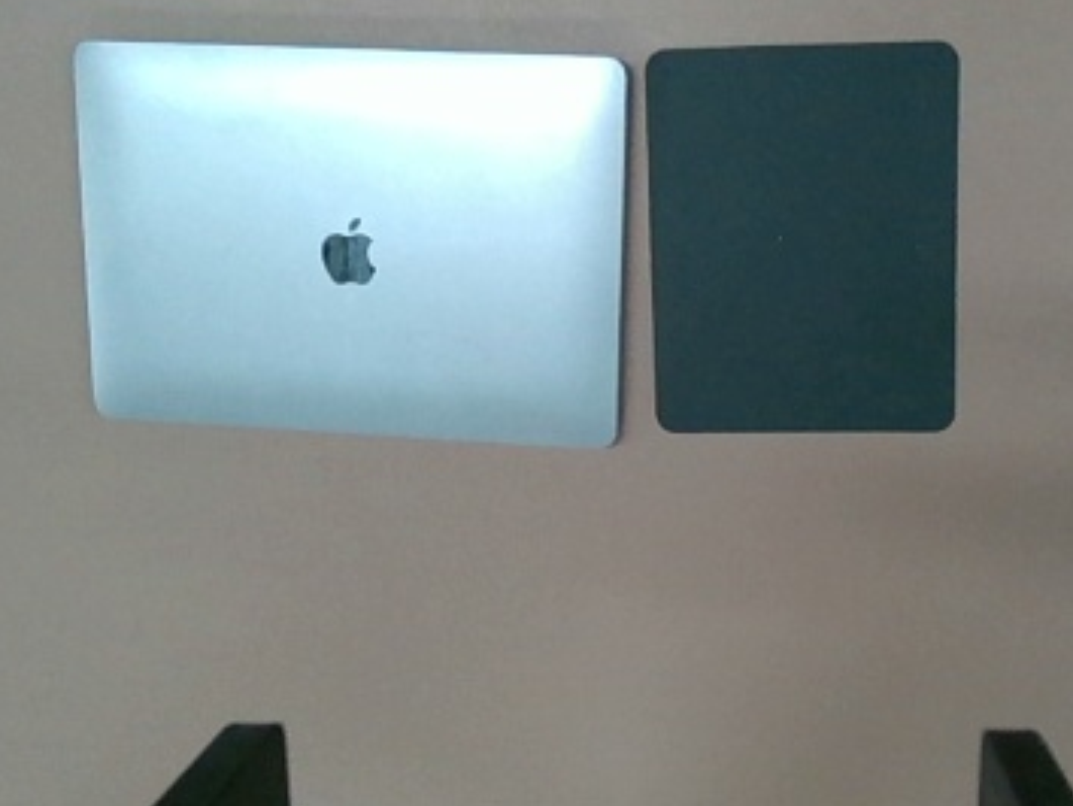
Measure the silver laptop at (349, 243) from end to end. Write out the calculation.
True span ≈ 30.4 cm
Edge pixels: (87, 236), (620, 251)
Span in pixels = √((620 - 87)² + (251 - 236)²) = 533 px
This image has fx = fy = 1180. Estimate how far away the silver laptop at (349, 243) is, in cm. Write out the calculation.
Depth = focal length · true span / span in pixels = 1180 · 30.4 / 533 = 67.3 cm
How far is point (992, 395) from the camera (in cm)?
64.1
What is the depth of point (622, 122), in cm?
61.9
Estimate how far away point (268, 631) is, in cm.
69.7
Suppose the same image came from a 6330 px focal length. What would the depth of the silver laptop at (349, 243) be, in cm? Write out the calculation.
Depth = focal length · true span / span in pixels = 6330 · 30.4 / 533 = 361.0 cm
